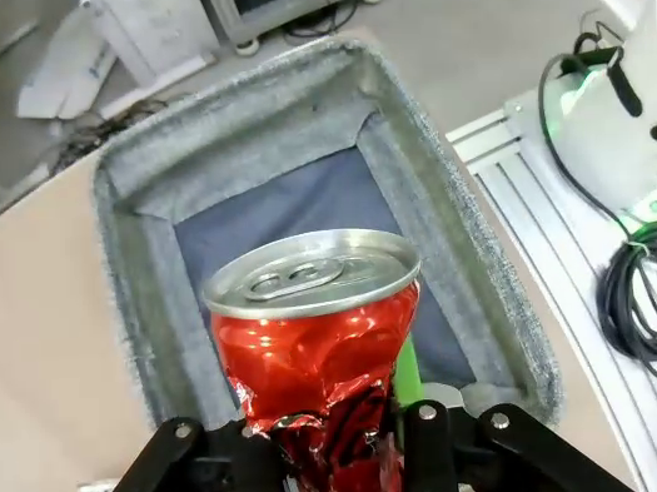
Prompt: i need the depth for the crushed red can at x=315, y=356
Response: approx. 0.100m

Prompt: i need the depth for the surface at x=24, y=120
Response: approx. 1.503m

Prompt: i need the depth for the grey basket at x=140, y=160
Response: approx. 0.313m

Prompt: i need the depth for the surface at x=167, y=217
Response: approx. 0.350m

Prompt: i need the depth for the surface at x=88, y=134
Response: approx. 1.421m

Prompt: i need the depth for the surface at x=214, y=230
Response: approx. 0.347m

